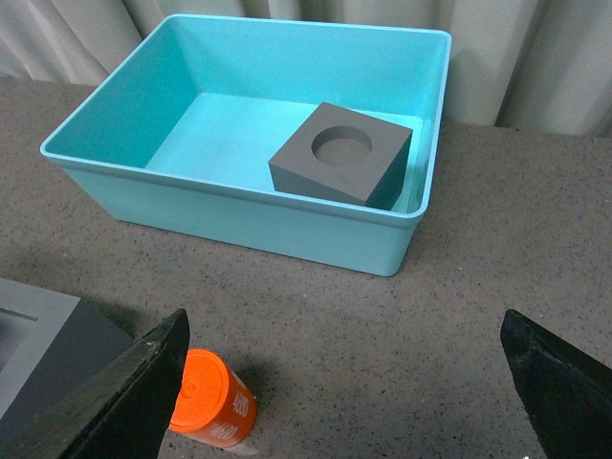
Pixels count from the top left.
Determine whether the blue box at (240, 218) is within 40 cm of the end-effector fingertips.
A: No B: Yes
B
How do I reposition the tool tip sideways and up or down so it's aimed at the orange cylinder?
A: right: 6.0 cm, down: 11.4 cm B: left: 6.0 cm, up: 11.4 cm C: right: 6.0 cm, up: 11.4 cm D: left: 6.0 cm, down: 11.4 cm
D
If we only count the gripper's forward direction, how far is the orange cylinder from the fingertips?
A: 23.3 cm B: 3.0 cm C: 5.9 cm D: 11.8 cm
C
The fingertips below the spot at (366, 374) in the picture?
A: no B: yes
A
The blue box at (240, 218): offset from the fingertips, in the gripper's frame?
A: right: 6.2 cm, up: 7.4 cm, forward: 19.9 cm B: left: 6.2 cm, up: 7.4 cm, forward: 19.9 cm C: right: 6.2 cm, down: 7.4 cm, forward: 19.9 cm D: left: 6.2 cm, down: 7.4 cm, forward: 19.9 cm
D
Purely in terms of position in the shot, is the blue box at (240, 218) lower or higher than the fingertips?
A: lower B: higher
B
